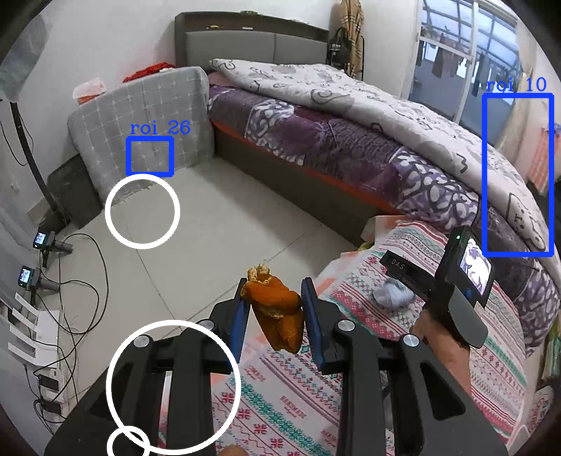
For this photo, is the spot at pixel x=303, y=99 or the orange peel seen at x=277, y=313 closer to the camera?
The orange peel seen at x=277, y=313.
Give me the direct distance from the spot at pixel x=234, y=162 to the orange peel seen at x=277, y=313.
1006 millimetres.
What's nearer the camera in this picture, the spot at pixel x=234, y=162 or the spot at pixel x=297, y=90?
The spot at pixel x=297, y=90.
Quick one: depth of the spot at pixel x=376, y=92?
1211 millimetres.
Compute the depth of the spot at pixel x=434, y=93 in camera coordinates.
1715 millimetres.
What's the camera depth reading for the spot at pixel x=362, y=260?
353 millimetres.
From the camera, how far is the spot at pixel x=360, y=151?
522 millimetres.
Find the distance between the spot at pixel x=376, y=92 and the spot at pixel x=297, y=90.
951 millimetres.
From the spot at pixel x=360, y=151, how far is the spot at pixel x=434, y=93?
2600 millimetres.
